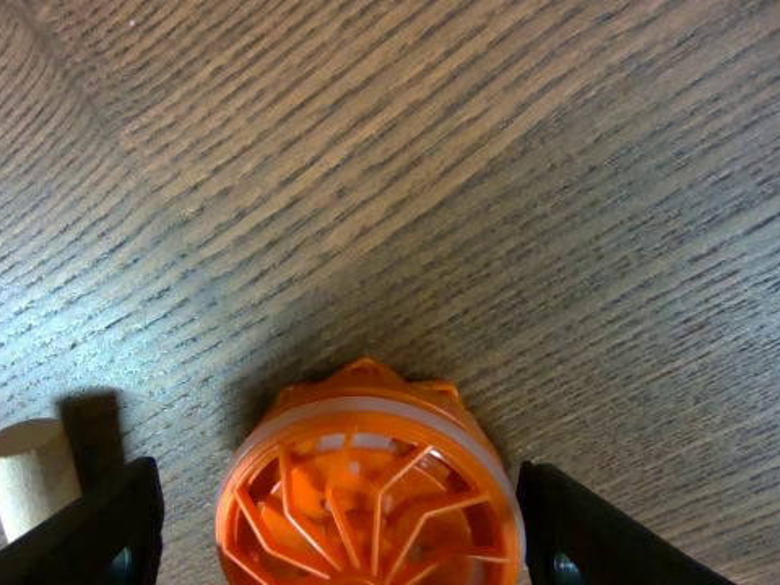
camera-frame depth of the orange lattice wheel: 3 inches
